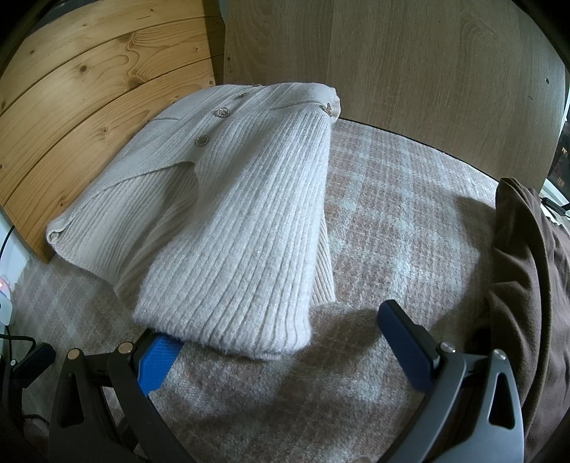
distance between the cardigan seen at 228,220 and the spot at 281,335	5.2 centimetres
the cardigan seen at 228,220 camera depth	9.2 centimetres
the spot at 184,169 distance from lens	15.1 centimetres
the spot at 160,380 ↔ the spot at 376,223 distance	16.0 centimetres
